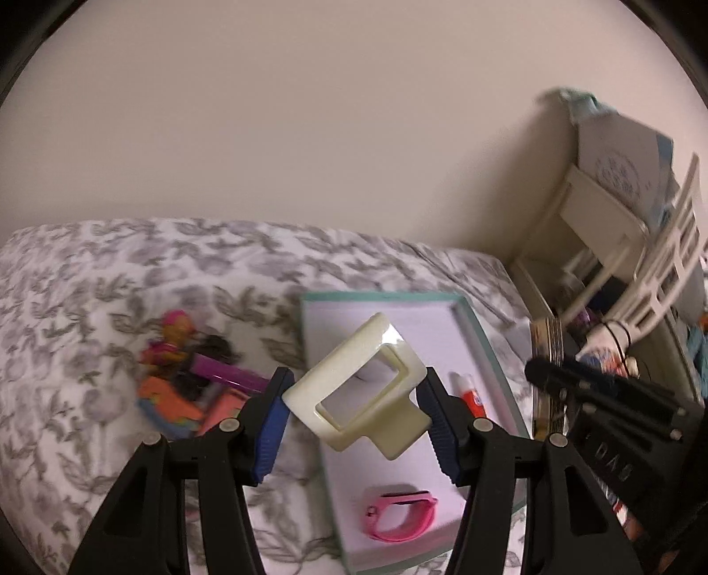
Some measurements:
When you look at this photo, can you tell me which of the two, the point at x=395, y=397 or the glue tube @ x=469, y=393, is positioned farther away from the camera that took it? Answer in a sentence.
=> Of the point at x=395, y=397 and the glue tube @ x=469, y=393, the one with the larger depth is the glue tube @ x=469, y=393.
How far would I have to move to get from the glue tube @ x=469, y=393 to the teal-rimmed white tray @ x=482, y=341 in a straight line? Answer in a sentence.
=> From the glue tube @ x=469, y=393 to the teal-rimmed white tray @ x=482, y=341 it is 8.7 cm.
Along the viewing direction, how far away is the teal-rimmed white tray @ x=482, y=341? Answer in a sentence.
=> Seen from the camera, the teal-rimmed white tray @ x=482, y=341 lies at a depth of 33.2 cm.
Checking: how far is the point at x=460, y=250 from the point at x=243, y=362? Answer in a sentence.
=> The point at x=460, y=250 and the point at x=243, y=362 are 45.4 cm apart.
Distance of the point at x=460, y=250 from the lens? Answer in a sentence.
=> The point at x=460, y=250 has a depth from the camera of 51.8 cm.
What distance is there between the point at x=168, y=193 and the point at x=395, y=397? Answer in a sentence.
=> The Euclidean distance from the point at x=168, y=193 to the point at x=395, y=397 measures 48.3 cm.
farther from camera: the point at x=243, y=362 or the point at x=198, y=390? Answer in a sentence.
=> When the point at x=243, y=362 and the point at x=198, y=390 are compared by camera distance, the farther is the point at x=243, y=362.
